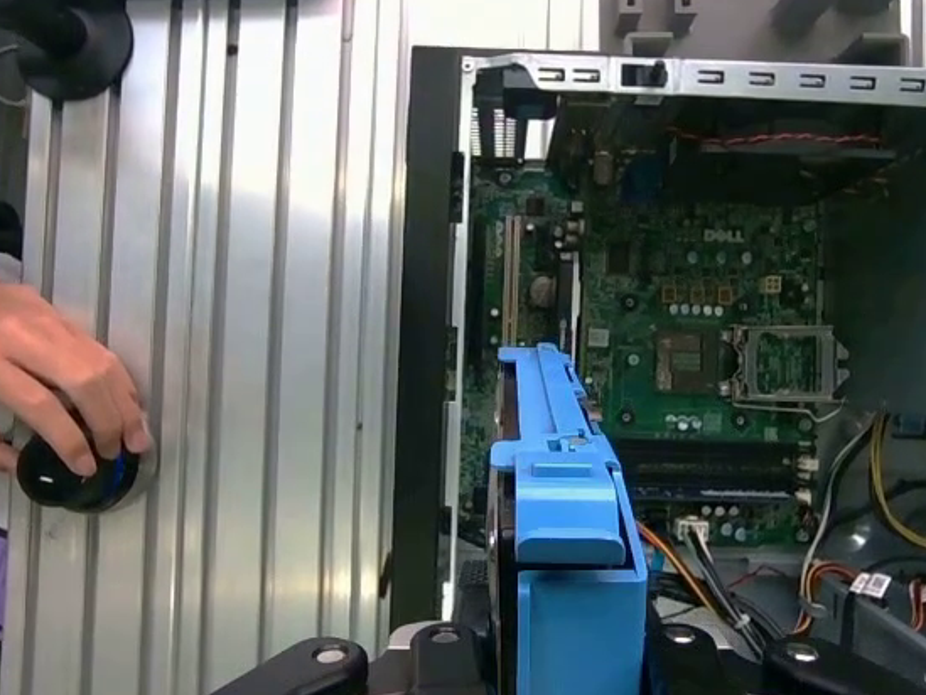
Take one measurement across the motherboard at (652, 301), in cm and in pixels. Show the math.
Real span ~ 22.2 cm
Edges: (645, 515), (657, 161)
Span in pixels = sqrt((657 - 645)**2 + (515 - 161)**2) = 354 px
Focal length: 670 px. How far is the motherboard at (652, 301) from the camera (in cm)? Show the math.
Distance = focal length * real span / span in pixels = 670 * 22.2 / 354 = 42.0 cm
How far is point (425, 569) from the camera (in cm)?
27.6
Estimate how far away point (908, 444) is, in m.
0.444
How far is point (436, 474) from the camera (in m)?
0.278
